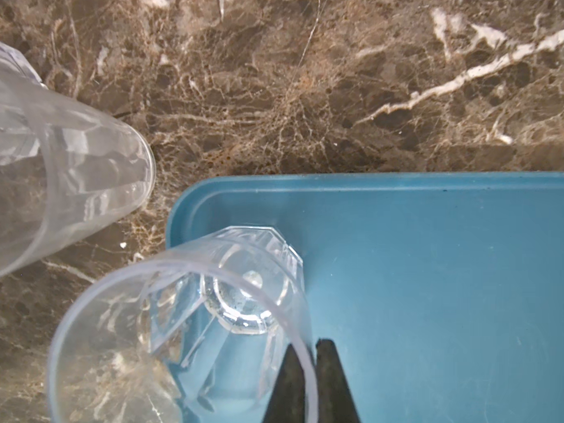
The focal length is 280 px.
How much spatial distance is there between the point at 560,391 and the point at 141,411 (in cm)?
23.9

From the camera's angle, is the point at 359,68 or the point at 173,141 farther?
the point at 173,141

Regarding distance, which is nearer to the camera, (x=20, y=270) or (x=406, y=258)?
(x=406, y=258)

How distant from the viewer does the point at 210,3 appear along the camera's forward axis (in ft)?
0.529

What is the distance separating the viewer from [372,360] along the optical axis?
176 mm

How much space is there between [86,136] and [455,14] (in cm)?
19.6

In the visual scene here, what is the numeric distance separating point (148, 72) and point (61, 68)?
0.054 meters

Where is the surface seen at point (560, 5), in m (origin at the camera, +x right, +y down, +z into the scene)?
(0.156, -0.107, 0.135)

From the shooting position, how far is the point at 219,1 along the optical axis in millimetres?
160

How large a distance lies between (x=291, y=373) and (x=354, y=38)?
6.27 inches

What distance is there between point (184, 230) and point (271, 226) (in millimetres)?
53

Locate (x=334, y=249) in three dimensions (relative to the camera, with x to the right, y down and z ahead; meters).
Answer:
(0.033, 0.021, 0.168)

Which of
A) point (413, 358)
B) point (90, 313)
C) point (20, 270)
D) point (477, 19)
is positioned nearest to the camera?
point (90, 313)

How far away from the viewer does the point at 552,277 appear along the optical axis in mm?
153

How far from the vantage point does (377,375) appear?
17.7cm

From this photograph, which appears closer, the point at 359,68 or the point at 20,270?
the point at 359,68

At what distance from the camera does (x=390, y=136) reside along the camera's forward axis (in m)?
0.158

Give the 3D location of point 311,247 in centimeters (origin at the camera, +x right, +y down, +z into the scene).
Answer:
(1.9, 2.1, 17.0)

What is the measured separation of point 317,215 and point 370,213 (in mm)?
32

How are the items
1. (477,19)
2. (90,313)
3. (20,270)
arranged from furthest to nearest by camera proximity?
(20,270) > (477,19) > (90,313)

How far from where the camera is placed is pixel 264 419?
0.215 ft

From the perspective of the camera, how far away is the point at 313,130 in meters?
0.164

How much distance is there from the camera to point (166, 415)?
11.6 centimetres
